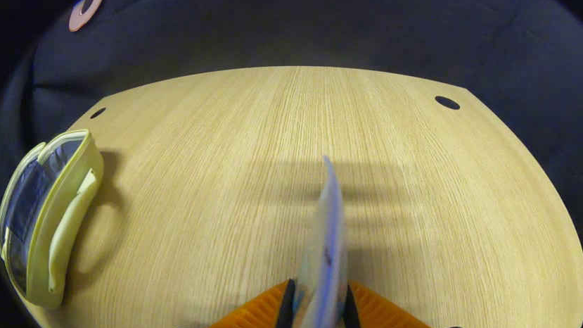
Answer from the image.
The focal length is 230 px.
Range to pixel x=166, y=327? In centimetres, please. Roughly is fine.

11 centimetres

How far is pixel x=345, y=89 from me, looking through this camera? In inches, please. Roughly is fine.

14 inches

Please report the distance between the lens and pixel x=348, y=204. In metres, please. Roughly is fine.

0.19 metres

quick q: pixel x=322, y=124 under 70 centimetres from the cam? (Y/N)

Y

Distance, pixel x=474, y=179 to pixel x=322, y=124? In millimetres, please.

207 millimetres

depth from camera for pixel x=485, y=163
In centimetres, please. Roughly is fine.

22 centimetres

